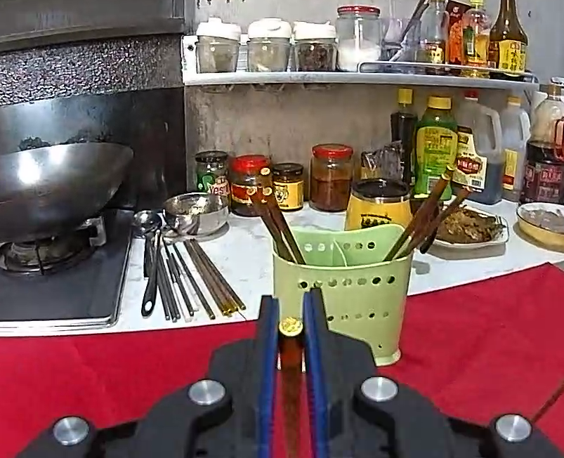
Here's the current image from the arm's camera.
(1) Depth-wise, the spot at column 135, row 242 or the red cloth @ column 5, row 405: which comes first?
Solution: the red cloth @ column 5, row 405
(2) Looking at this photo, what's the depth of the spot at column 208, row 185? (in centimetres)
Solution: around 83.8 cm
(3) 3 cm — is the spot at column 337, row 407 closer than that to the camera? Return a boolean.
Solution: false
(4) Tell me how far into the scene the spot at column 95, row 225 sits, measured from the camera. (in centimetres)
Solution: around 67.7 cm
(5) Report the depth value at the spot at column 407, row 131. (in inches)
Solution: around 35.9 in
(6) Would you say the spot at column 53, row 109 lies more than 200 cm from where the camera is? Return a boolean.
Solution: false
